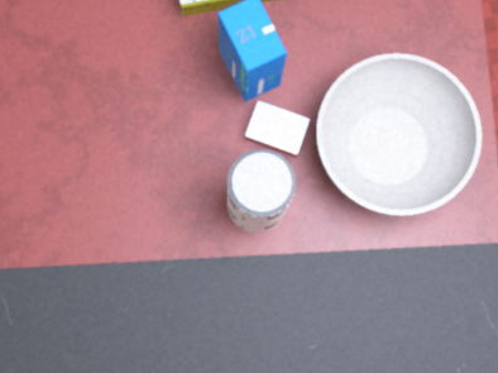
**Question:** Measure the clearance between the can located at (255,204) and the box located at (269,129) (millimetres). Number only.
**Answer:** 25

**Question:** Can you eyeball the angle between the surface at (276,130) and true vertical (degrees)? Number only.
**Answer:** 90

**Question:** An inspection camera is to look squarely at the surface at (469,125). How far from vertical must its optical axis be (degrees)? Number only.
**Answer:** 77

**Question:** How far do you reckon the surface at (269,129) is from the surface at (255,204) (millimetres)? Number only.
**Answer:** 142

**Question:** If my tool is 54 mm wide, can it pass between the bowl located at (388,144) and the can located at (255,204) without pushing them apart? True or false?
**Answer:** false

